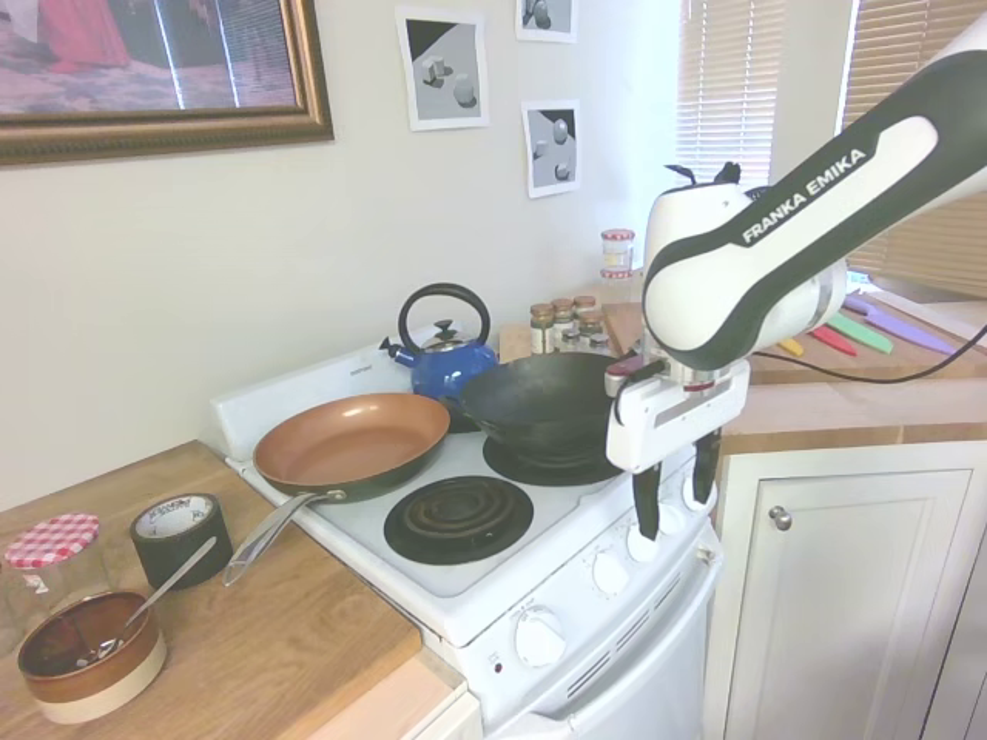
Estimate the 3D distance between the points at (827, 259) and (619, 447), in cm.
25.7
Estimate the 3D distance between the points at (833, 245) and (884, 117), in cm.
7.2
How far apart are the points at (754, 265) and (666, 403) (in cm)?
20.1
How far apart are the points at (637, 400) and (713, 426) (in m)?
0.14
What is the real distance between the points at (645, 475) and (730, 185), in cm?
28.3
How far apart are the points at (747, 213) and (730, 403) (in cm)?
29.9
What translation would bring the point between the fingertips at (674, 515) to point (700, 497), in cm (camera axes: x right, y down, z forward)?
3.5, -1.7, 1.7
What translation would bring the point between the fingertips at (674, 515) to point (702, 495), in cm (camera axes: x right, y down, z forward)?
3.6, -1.9, 1.4
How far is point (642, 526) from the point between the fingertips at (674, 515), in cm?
4.8
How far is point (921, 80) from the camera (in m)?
0.32
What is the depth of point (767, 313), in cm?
41.5
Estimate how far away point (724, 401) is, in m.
0.64
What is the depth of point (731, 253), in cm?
40.8
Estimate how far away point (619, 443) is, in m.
0.57
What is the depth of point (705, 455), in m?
0.66
